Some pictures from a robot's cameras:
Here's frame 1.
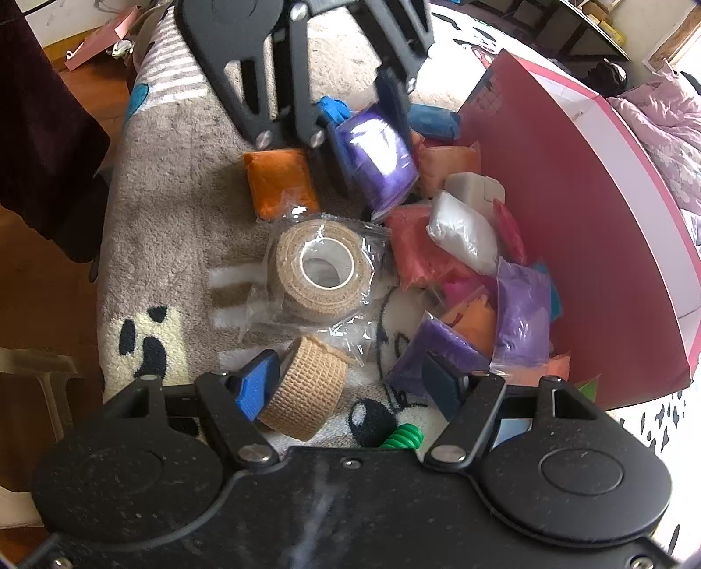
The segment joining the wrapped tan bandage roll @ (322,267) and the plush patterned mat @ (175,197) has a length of 110mm.
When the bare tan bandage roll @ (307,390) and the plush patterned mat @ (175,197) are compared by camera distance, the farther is the plush patterned mat.
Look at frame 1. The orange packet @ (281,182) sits 188mm from the camera.
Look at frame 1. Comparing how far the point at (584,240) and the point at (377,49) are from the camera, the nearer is the point at (377,49).
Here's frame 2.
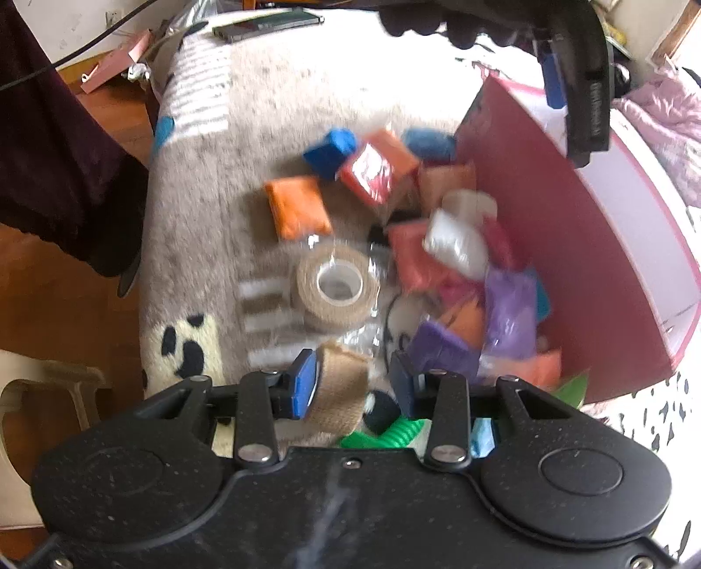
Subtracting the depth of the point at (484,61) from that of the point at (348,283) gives -272mm.
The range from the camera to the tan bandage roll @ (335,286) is 198mm.
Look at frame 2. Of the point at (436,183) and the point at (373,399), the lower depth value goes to the point at (373,399).
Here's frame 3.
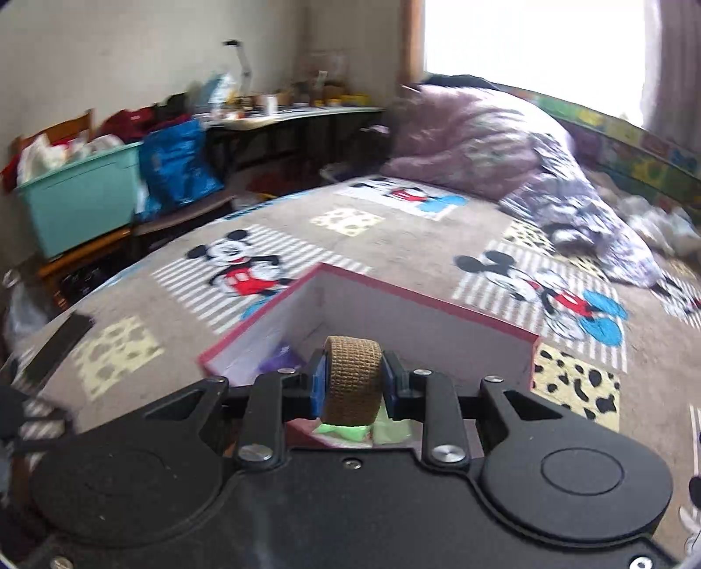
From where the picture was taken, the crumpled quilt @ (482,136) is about 975mm away.
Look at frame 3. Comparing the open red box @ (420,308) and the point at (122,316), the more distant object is the point at (122,316).
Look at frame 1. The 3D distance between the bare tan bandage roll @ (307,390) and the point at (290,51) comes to 137mm.
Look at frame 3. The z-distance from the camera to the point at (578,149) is 1126mm.
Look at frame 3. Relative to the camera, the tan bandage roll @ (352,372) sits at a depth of 126mm.
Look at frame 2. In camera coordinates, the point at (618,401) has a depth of 230mm.
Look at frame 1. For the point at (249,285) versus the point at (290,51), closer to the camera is the point at (290,51).
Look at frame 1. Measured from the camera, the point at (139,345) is 150mm away.
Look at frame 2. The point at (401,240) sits 226mm from the camera.
